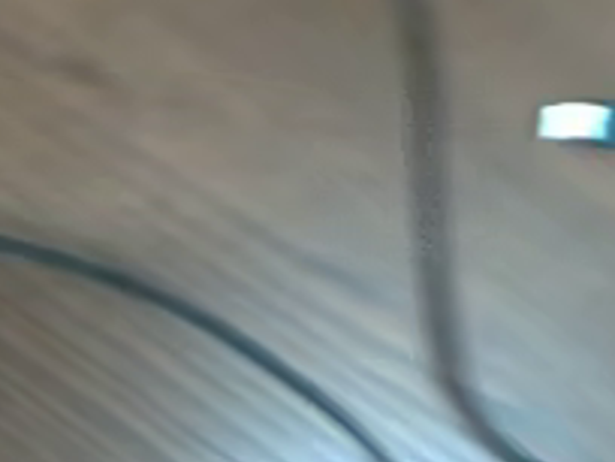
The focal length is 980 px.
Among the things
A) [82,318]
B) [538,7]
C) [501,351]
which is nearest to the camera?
[82,318]

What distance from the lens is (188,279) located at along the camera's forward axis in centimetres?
31.0

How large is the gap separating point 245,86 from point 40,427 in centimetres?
12.5

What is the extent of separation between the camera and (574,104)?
0.350m

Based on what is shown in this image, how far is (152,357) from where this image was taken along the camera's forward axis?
304mm

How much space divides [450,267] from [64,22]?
0.489 ft

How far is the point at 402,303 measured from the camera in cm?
32.5

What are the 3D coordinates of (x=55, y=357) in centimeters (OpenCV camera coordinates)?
(-7.6, 3.8, 29.7)

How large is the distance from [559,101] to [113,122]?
15.7 centimetres

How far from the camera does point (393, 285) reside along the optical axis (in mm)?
325

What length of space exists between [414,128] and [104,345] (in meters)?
0.126

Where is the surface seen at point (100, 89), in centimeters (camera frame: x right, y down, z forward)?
(-6.5, -4.5, 31.1)

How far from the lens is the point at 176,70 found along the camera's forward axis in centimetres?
31.8

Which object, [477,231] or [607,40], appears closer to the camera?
[477,231]

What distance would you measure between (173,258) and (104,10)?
8.3 cm

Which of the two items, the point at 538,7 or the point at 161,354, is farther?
the point at 538,7

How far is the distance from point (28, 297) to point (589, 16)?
220mm

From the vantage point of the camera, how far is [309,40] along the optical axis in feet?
1.083

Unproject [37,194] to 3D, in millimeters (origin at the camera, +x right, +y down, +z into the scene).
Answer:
(-83, -11, 302)

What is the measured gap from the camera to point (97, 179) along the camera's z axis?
0.307 m

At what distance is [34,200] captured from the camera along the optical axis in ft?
0.990

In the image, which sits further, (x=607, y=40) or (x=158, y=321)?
(x=607, y=40)

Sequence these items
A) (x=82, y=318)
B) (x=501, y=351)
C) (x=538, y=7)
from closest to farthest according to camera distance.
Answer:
(x=82, y=318), (x=501, y=351), (x=538, y=7)
